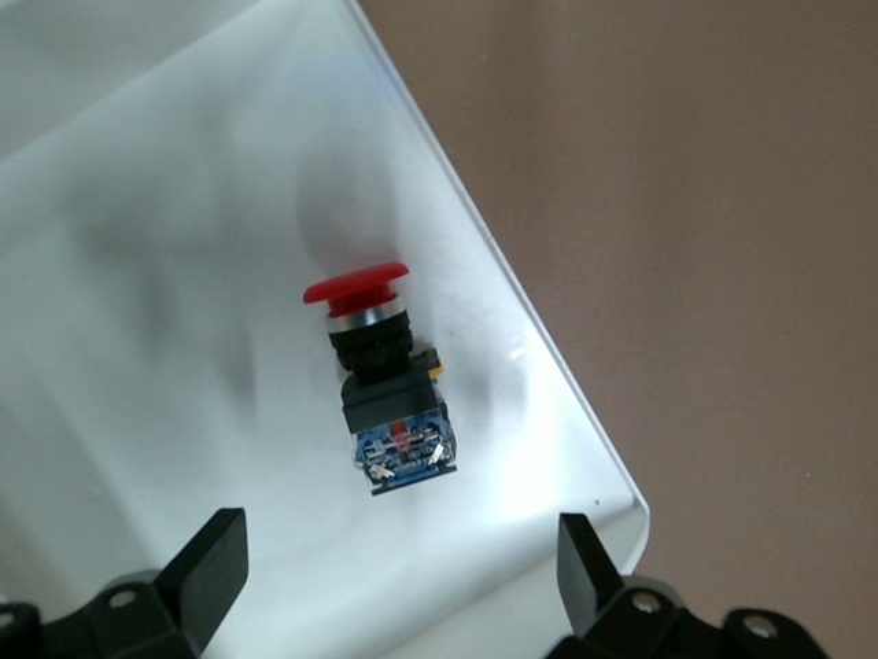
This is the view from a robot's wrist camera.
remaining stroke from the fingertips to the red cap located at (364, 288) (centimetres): 2.4
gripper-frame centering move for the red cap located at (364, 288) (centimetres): 1.5 to the left, 7.2 up
